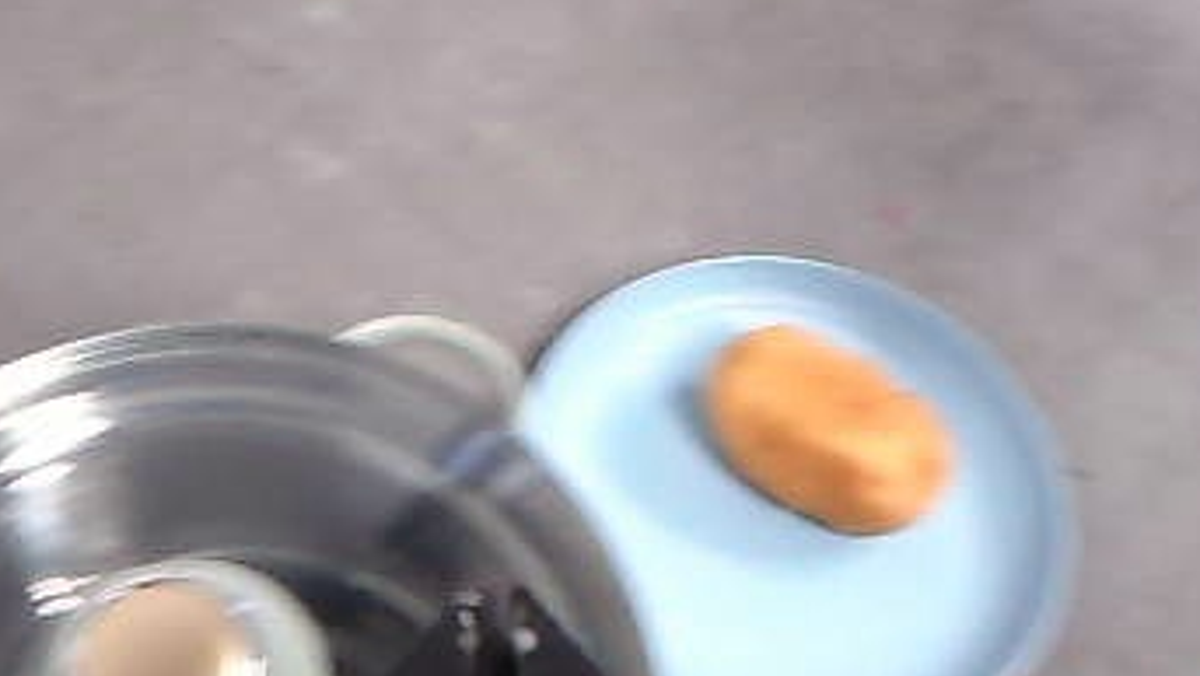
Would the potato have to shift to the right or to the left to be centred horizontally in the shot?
Left.
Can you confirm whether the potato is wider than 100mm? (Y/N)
N.
